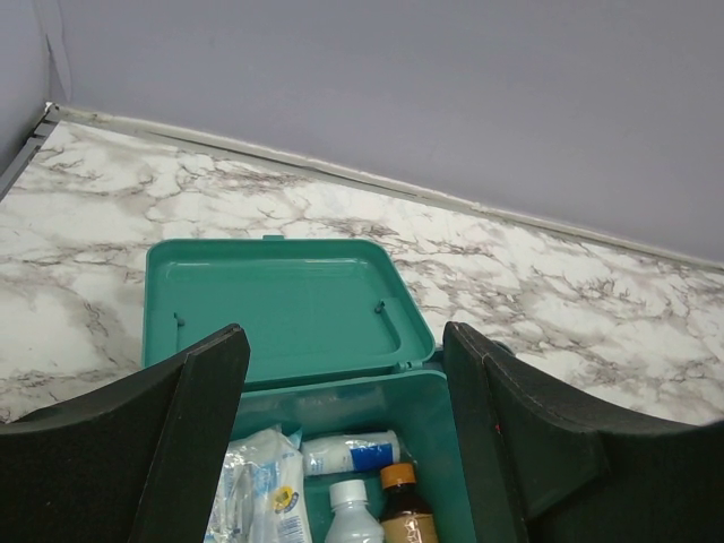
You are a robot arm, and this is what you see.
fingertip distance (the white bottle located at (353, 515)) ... 0.247 metres.
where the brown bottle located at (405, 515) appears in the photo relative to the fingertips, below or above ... Below.
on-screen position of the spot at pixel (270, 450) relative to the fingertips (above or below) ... Below.
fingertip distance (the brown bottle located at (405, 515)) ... 0.256 metres.
